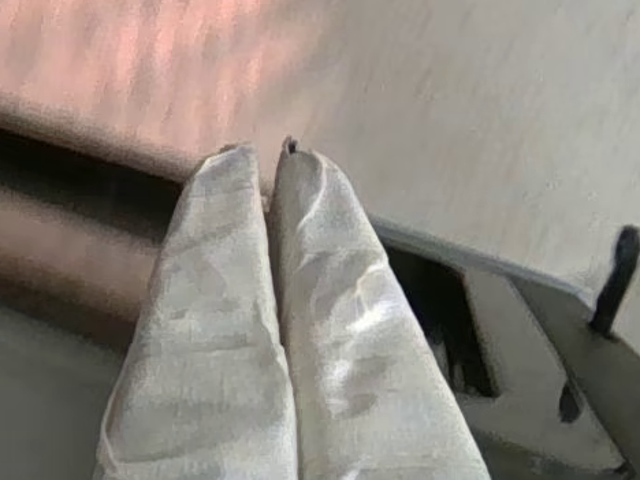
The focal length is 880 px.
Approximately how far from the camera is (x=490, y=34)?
379mm

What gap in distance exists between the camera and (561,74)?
378 mm

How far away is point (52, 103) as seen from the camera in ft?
1.287

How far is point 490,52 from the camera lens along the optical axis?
1.244 ft

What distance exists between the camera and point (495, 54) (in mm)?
379

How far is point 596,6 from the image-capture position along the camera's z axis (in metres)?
0.375

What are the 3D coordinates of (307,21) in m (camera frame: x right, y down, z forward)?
(-0.007, -0.094, 0.381)

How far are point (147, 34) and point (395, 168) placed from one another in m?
0.125

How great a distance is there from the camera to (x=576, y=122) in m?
0.380

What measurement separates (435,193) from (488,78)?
0.170ft

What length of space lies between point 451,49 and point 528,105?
0.039 meters

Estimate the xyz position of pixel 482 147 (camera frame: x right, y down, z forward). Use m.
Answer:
(0.065, -0.039, 0.382)

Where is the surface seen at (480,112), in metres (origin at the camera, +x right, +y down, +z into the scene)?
(0.064, -0.053, 0.381)

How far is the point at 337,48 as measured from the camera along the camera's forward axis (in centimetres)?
38.2

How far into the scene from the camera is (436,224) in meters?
0.384

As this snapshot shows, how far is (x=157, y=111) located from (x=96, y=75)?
33 millimetres
